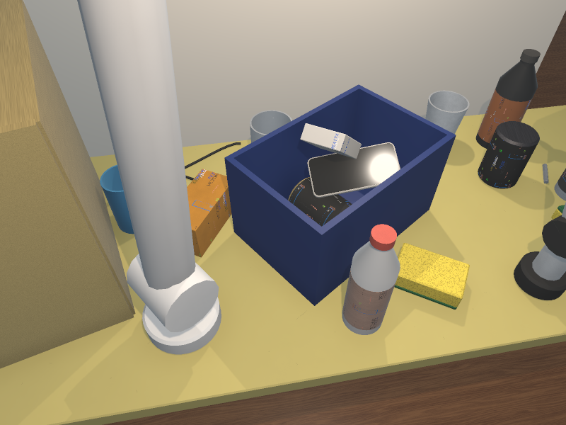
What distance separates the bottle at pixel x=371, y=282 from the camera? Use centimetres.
As far as I can tell, the bottle at pixel x=371, y=282 is 53.0 cm from the camera.
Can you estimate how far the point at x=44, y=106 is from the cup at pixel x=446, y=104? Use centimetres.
The real-world distance between the cup at pixel x=446, y=104 and the point at x=44, y=106 is approximately 74.3 cm.
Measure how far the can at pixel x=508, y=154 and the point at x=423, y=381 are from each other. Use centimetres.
The estimated distance from the point at x=423, y=381 to the can at pixel x=508, y=154 is 70.4 cm.
